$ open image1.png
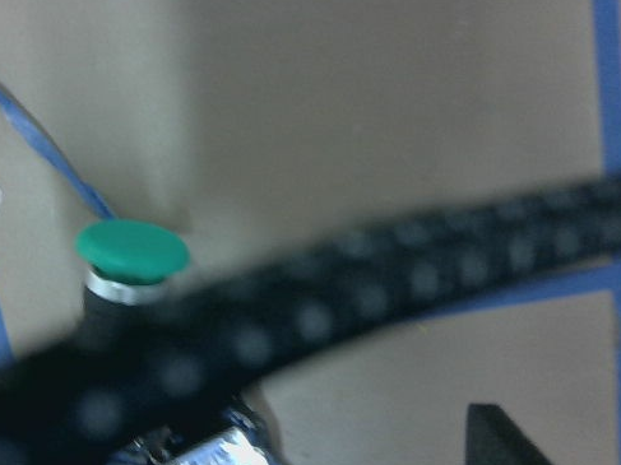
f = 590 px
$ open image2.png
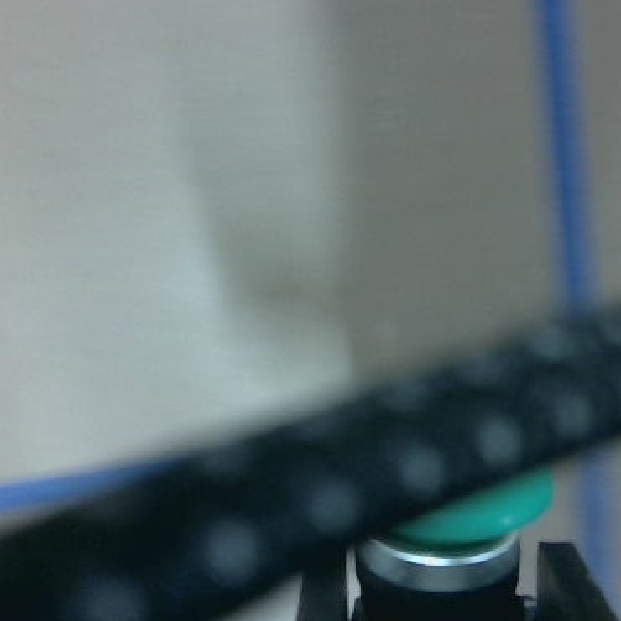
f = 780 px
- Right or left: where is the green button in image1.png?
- Left
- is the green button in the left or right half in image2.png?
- Right
